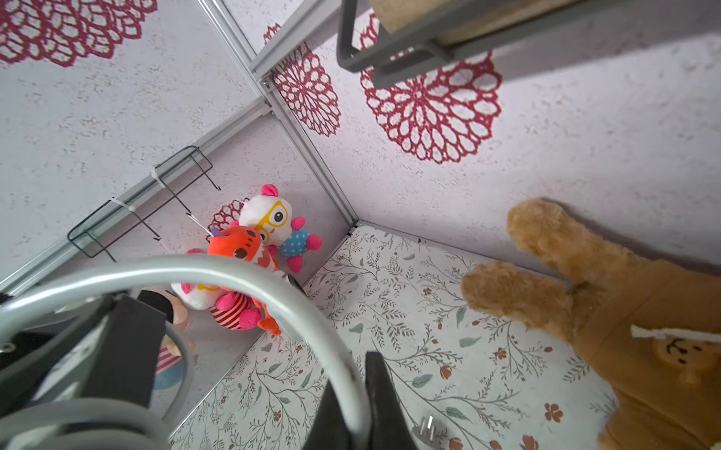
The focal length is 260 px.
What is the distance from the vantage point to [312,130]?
609 millimetres

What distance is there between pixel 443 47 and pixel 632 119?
0.200 metres

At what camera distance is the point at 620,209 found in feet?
0.933

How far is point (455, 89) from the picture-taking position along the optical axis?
0.311m

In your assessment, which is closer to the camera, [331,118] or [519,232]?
[519,232]

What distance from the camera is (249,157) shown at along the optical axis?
1.976 ft

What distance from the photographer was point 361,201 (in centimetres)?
68.3

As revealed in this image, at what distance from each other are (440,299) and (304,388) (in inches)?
10.86

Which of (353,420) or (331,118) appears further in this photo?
(331,118)

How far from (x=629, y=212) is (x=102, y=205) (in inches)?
30.30

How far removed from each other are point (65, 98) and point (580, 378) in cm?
81.9

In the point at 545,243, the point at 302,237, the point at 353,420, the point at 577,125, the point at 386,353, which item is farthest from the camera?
the point at 302,237

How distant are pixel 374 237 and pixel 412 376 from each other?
1.078 ft

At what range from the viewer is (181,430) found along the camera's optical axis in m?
0.532

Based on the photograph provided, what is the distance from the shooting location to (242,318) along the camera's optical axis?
55.8 centimetres

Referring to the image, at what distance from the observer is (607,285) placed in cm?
25.9

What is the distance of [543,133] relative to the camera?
284 millimetres

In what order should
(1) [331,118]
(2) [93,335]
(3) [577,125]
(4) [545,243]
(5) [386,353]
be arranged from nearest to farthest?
(2) [93,335]
(3) [577,125]
(4) [545,243]
(5) [386,353]
(1) [331,118]

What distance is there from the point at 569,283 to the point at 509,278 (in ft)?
0.227

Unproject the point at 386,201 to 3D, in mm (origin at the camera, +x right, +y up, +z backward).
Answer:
(60, 52, -594)

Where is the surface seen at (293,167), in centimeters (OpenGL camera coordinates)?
(-17.4, 14.2, -67.0)

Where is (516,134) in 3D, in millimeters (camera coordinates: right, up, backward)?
(183, 100, -303)

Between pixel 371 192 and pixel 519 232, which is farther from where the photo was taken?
pixel 371 192
